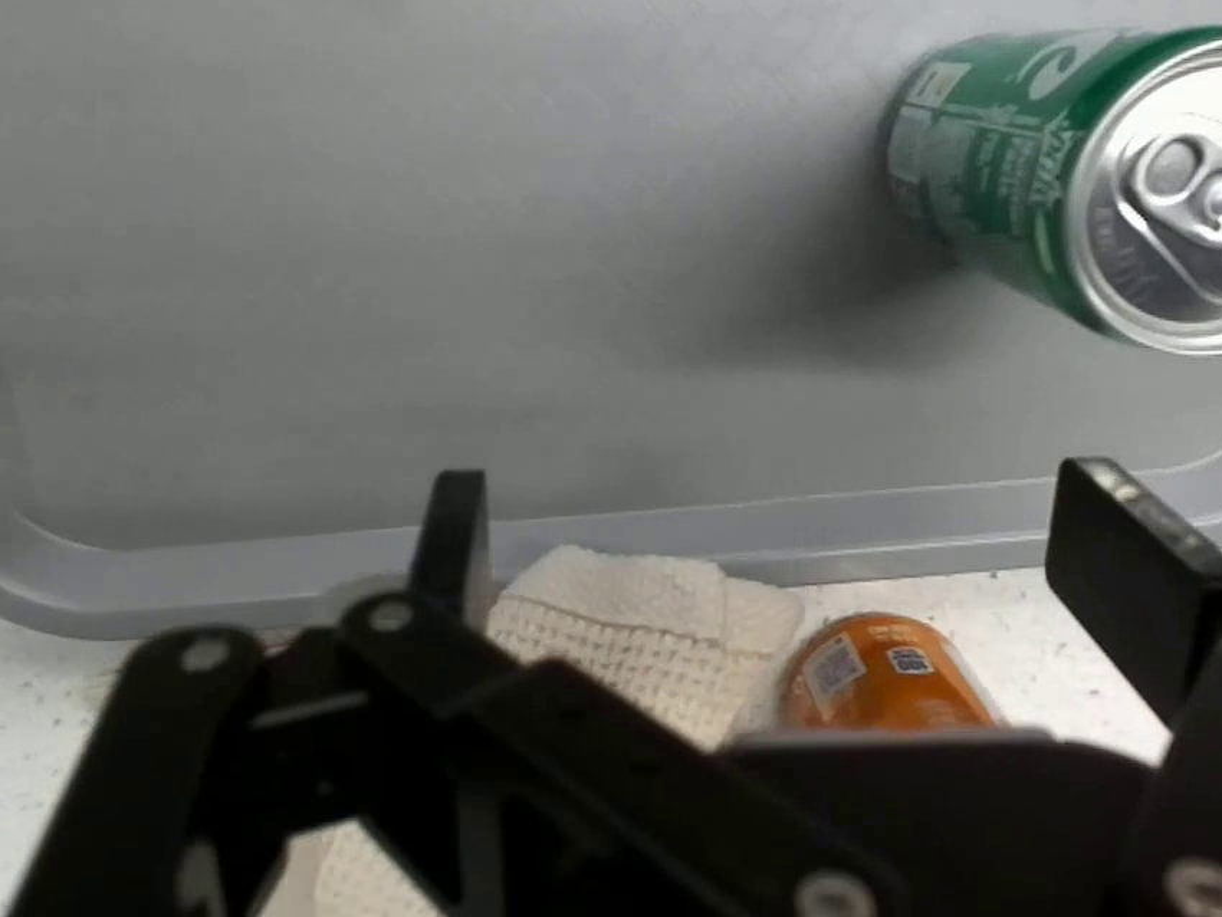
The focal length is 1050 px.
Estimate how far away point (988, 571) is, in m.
0.319
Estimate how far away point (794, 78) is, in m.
0.269
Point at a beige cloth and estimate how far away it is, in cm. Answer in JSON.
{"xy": [674, 631], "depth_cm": 25.7}
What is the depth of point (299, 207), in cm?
27.4
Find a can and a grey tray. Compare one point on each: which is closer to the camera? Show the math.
Can: at (1142, 167), depth ≈ 17.6 cm
Grey tray: at (298, 217), depth ≈ 27.4 cm
Compare the depths: 17.6 < 27.4
Closer: can
